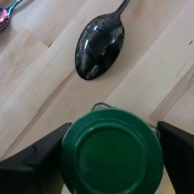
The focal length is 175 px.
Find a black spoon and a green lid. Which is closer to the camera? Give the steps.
Black spoon: at (98, 45), depth ≈ 17.1 cm
Green lid: at (110, 153), depth ≈ 7.3 cm
Depths: 7.3 < 17.1
Closer to the camera: green lid
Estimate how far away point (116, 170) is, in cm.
7.2
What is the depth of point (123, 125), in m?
0.074
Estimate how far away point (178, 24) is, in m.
0.176
